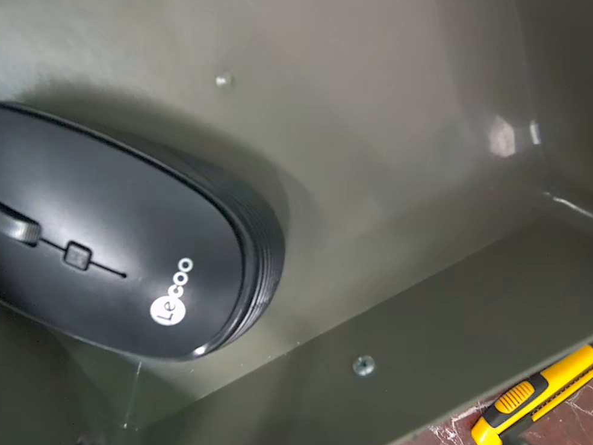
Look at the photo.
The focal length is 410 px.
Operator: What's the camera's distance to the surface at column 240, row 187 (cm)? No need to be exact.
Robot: Approximately 13 cm.
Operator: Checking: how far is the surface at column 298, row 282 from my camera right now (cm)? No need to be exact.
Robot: Approximately 15 cm.
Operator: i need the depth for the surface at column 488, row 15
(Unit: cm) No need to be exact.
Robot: Approximately 13 cm.
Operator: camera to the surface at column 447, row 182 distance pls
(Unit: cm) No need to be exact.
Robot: Approximately 15 cm.
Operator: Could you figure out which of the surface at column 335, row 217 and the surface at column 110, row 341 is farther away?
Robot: The surface at column 335, row 217.
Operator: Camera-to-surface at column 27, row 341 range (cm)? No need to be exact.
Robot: Approximately 13 cm.
